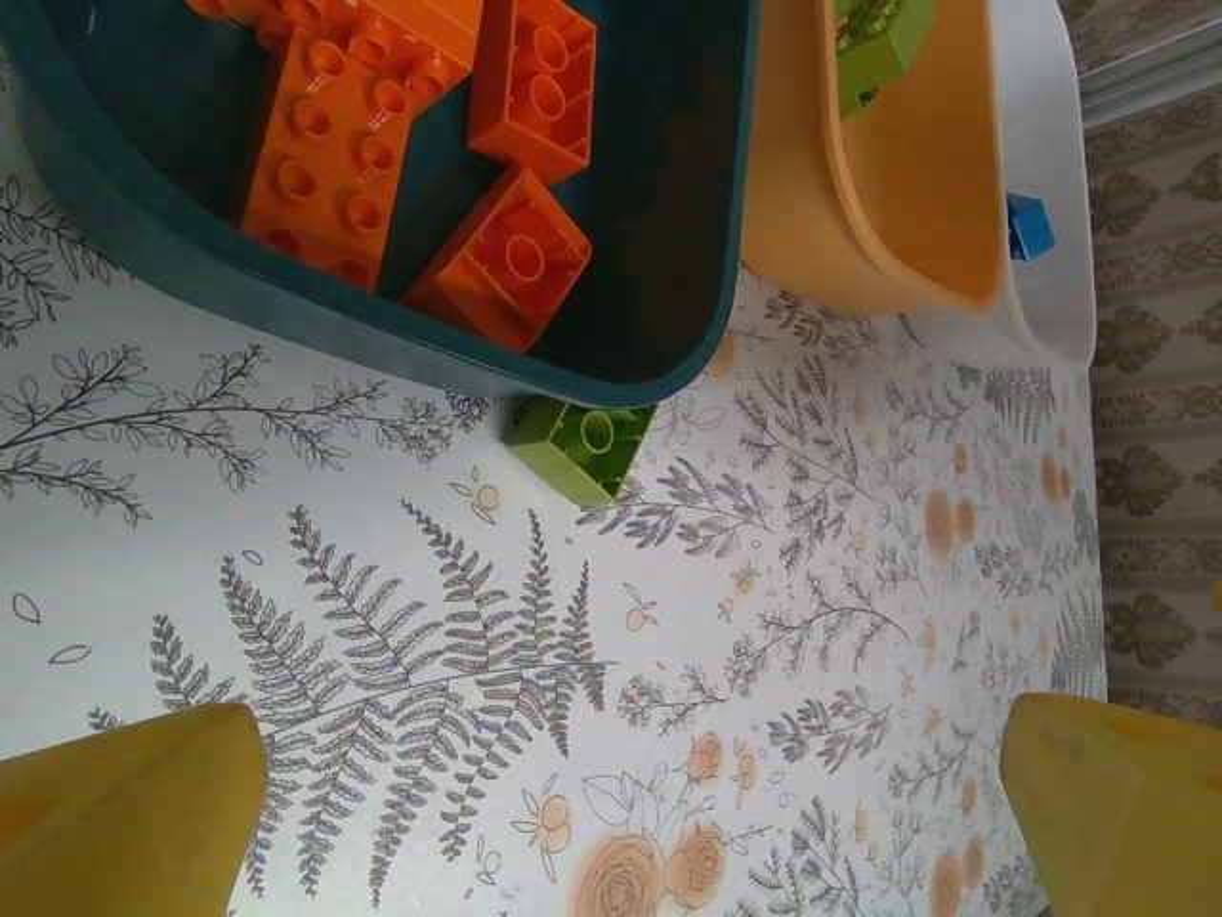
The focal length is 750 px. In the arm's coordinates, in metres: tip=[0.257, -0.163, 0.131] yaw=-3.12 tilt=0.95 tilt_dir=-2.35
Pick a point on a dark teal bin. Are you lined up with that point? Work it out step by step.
Dark teal bin: at (138, 90)
Going straight down, the gripper lands at: (280, 661)
Error right in the image ≈ -0.040 m
Error up in the image ≈ 0.125 m
Image right, in the arm's axes = (cos(yaw), sin(yaw)) = (cos(-3.12), sin(-3.12)) = (-1.000, -0.022)
Image up, in the arm's axes = (-sin(yaw), cos(yaw)) = (0.022, -1.000)
Move = error right × image right + error up × image up = -0.040 × (-1.000, -0.022) + 0.125 × (0.022, -1.000) = (0.043, -0.124) m
Goal = tip + move = (0.257, -0.163) + (0.043, -0.124) = (0.300, -0.287) m
Distance to move = √(0.043² + (-0.124)²) = 0.131 m
Lined up (within 0.02 m)? 0.131 ≥ 0.02, so no
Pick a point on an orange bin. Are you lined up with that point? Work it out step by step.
Orange bin: at (913, 247)
Going straight down, the gripper lands at: (280, 661)
Error right in the image ≈ 0.299 m
Error up in the image ≈ 0.187 m
Image right, in the arm's axes = (cos(yaw), sin(yaw)) = (cos(-3.12), sin(-3.12)) = (-1.000, -0.022)
Image up, in the arm's axes = (-sin(yaw), cos(yaw)) = (0.022, -1.000)
Move = error right × image right + error up × image up = 0.299 × (-1.000, -0.022) + 0.187 × (0.022, -1.000) = (-0.295, -0.194) m
Goal = tip + move = (0.257, -0.163) + (-0.295, -0.194) = (-0.038, -0.357) m
Distance to move = √((-0.295)² + (-0.194)²) = 0.353 m
Lined up (within 0.02 m)? 0.353 ≥ 0.02, so no
